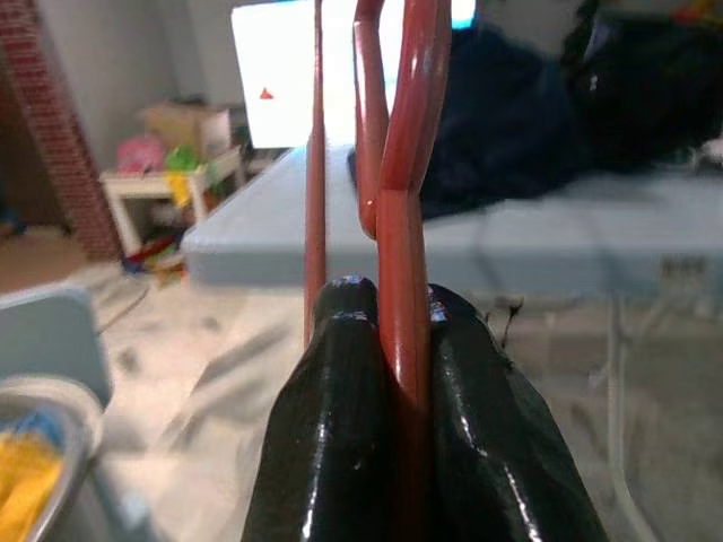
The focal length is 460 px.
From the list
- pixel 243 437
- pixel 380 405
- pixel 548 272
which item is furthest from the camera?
pixel 243 437

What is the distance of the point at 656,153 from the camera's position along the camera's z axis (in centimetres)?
45.0

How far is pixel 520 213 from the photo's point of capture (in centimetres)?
37.3

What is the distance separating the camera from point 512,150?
40.4 centimetres

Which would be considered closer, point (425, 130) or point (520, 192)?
point (425, 130)

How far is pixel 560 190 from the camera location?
422mm

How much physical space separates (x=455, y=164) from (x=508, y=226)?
8.8 cm

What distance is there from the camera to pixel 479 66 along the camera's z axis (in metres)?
0.40

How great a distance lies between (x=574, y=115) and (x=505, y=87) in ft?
0.22

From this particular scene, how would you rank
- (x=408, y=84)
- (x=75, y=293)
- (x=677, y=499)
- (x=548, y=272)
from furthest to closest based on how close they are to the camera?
(x=677, y=499), (x=75, y=293), (x=548, y=272), (x=408, y=84)

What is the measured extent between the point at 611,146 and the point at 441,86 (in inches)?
17.63

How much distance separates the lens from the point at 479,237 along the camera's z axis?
1.111 feet

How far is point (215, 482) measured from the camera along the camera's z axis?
1.02 metres

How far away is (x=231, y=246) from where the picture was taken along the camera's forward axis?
14.46 inches

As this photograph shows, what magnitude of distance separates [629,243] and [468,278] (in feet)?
0.37

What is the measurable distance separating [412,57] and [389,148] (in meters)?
0.02

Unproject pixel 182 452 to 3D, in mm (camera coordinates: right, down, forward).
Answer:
(-444, 441, 1114)

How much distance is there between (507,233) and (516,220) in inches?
1.00

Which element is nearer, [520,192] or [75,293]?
[520,192]

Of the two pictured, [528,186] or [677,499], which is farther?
[677,499]

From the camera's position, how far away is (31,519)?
360 millimetres

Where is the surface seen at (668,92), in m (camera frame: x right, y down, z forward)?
(0.284, -0.168, 0.432)

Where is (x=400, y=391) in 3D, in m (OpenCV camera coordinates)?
(0.005, 0.017, 0.066)
